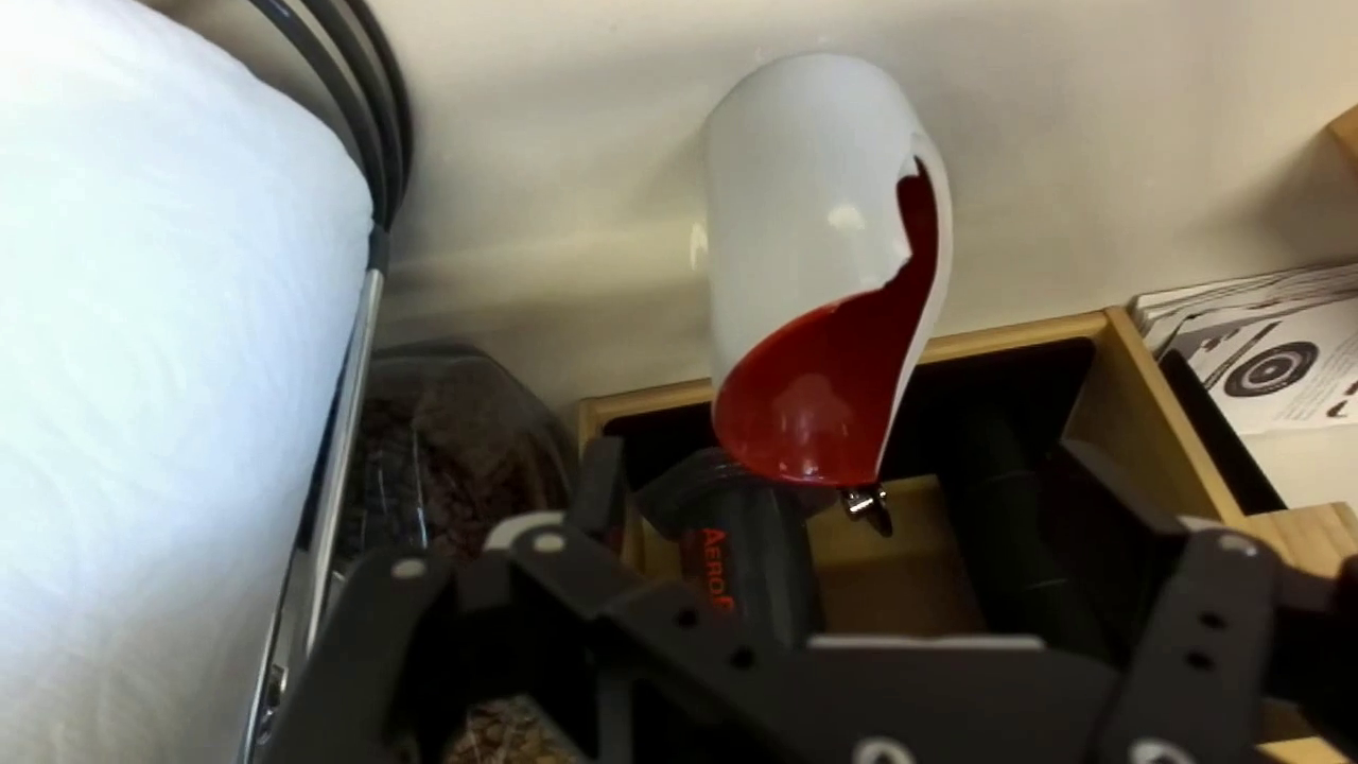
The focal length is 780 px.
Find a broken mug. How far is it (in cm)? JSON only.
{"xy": [818, 213], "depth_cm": 19.4}
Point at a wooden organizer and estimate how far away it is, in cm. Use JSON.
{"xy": [1166, 426], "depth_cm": 32.1}
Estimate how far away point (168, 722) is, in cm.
11.8
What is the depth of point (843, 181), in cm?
19.9
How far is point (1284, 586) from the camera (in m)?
0.11
